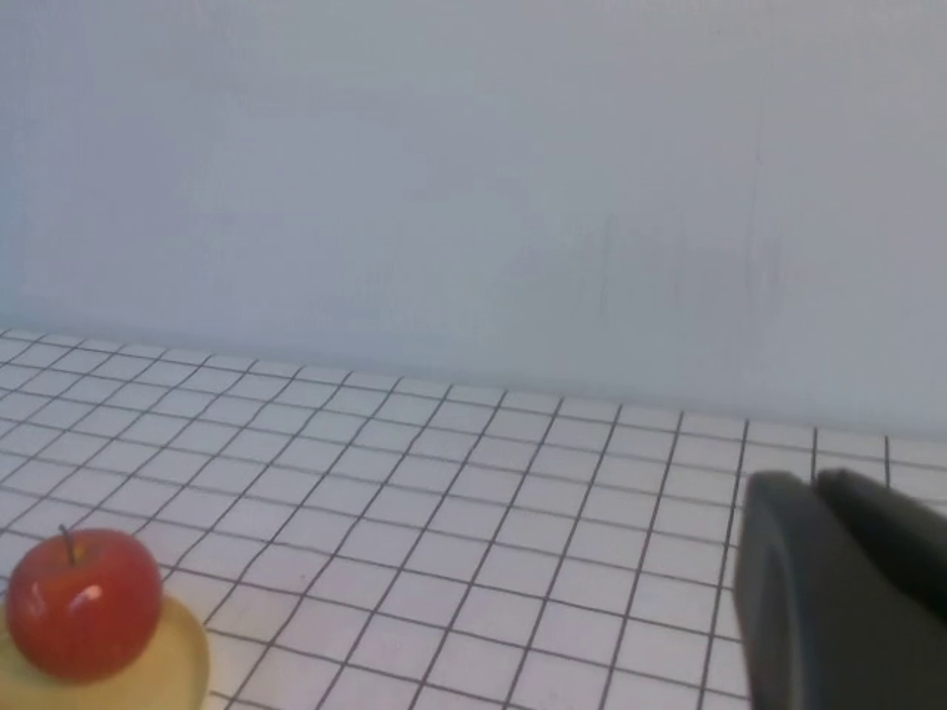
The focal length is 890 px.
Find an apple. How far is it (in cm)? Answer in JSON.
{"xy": [83, 592], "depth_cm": 48.6}
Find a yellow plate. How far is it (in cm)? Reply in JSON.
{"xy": [169, 679], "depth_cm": 52.4}
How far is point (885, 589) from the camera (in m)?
0.086
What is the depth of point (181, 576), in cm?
60.2
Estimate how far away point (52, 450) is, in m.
0.754
